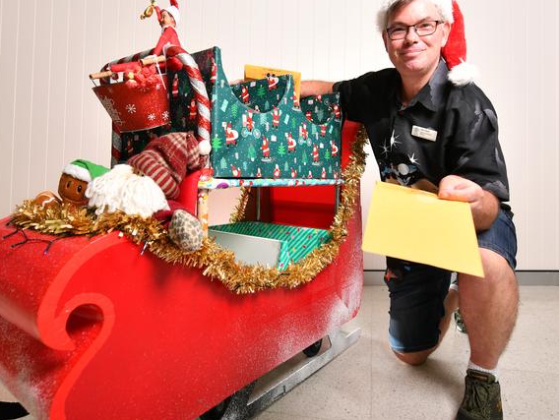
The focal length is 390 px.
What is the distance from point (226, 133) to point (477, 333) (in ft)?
2.34

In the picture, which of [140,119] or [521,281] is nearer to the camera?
[140,119]

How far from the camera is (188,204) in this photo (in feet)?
2.36

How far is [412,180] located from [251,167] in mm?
468

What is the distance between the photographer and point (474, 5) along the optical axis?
188 centimetres

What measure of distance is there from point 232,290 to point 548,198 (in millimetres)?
1874

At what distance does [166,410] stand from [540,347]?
1.18 meters

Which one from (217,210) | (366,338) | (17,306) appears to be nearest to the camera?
(17,306)

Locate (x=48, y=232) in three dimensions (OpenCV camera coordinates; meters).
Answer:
(-0.34, 0.03, 0.58)

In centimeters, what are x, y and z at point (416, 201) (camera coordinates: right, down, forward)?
(28, -2, 79)

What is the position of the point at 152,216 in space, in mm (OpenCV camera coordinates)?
(-194, 10, 594)

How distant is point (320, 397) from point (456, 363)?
0.46m

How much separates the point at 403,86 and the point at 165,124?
65 centimetres

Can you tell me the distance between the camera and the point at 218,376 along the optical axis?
0.75 meters

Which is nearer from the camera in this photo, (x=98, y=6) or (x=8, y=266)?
(x=8, y=266)

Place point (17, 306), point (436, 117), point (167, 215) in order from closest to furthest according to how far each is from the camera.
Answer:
point (17, 306), point (167, 215), point (436, 117)

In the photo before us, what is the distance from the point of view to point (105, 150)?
6.20ft

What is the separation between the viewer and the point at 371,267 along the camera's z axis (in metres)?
1.96

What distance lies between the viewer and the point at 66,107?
73.6 inches

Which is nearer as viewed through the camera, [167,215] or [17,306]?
[17,306]

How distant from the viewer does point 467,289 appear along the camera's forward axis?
906 millimetres

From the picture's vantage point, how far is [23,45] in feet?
6.12

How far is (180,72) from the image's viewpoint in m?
0.77
